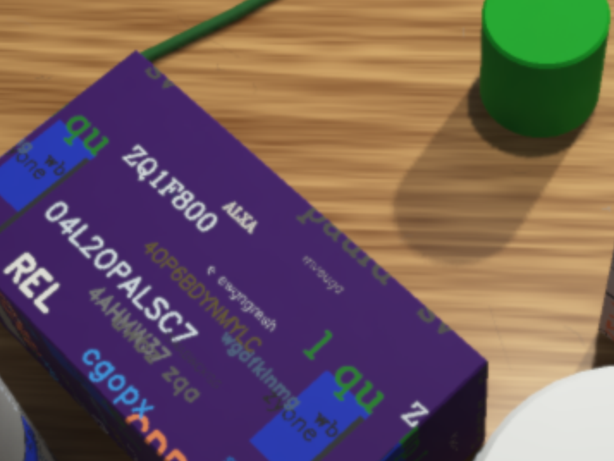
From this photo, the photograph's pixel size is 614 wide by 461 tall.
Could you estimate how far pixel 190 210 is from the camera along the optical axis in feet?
1.514

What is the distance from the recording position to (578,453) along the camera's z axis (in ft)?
1.158

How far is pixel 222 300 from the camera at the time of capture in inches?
17.54

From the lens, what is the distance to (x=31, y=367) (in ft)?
1.684

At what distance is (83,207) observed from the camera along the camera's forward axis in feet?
1.527

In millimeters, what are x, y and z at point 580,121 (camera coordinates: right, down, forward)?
(98, -39, 536)

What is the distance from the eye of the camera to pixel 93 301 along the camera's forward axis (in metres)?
0.449

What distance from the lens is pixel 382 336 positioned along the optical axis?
43.5cm

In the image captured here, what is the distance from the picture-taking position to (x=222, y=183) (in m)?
0.465

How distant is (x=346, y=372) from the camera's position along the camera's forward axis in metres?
0.431
